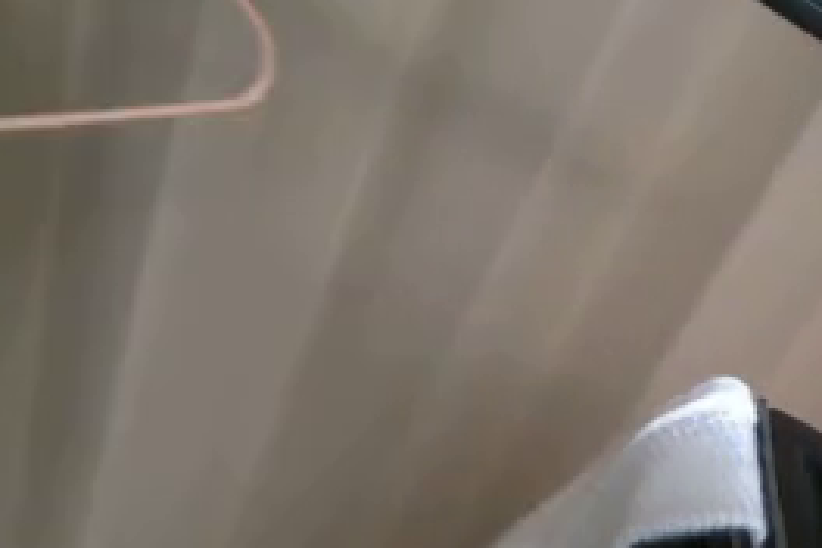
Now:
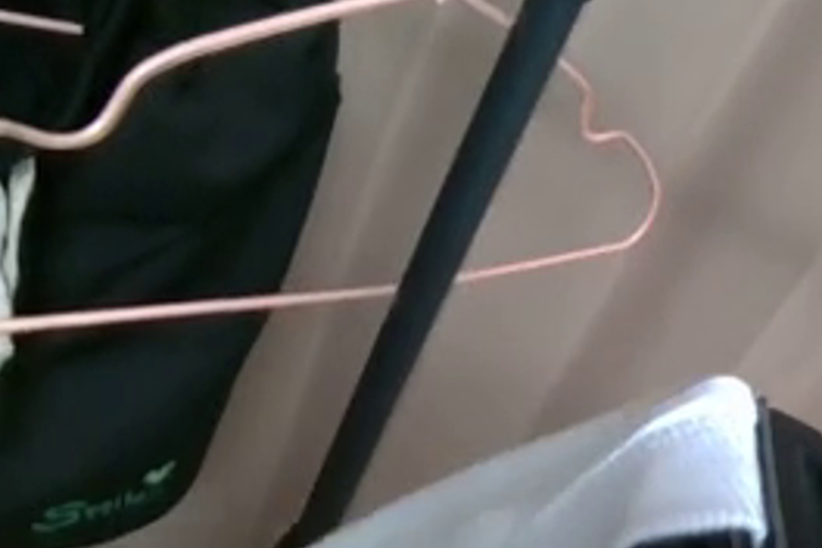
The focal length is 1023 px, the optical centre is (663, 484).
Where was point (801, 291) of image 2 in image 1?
[553, 183]
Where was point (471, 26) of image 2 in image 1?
out of view
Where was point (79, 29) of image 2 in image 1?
out of view
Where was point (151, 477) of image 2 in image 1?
out of view
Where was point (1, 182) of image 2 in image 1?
out of view
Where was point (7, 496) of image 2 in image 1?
out of view
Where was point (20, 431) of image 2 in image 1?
out of view
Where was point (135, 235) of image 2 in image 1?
out of view
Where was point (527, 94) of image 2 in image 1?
out of view
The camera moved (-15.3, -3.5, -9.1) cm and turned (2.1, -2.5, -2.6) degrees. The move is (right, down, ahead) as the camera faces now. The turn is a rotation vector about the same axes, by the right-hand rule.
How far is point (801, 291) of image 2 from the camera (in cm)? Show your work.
Match in image 1: (553, 183)
Lens distortion: small
Corrected for the turn = (553, 183) rotated by (-2.1, 2.5, 2.6) degrees = (612, 221)
Disparity in x = 612 - 801 = -189 px
Pixels from centre = 612 - 663 = -51 px
Depth = (focal length * move right - pixels from centre * move ahead) / disparity = (1023 * (-15.3) - (-51) * (-9.1)) / (-189) = (-15651.9 - 464.1) / (-189) = -16116 / (-189) = 85.3 cm
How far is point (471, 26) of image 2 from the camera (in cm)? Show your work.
Match in image 1: out of view, so can't triangulate
Depth ~ 75.9 cm
